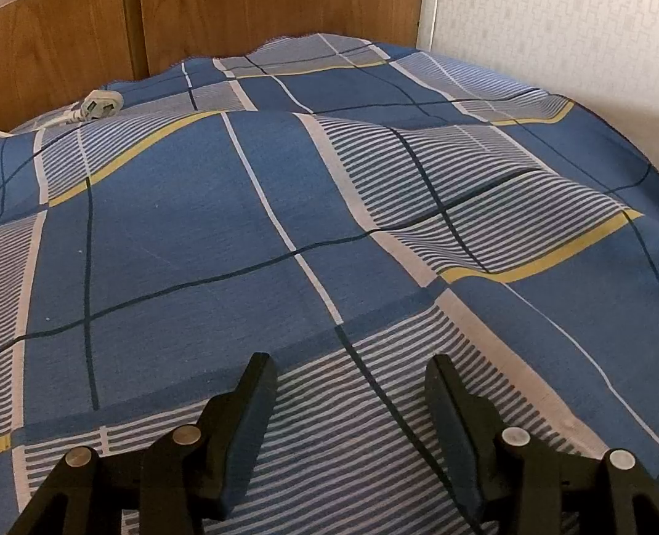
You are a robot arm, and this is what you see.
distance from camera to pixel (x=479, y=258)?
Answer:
That's 16.0cm.
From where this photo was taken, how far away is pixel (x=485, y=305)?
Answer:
Estimated at 12.3cm.
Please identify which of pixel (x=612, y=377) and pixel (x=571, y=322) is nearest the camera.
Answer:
Pixel (x=612, y=377) is closer.
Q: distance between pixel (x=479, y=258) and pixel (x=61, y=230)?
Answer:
~21.3cm
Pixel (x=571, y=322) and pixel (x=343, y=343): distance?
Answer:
Looks like 9.3cm.
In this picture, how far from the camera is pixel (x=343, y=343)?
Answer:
Roughly 12.8cm.
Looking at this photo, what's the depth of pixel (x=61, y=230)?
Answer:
That's 16.7cm.
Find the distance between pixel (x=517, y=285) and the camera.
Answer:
14.8cm or so.
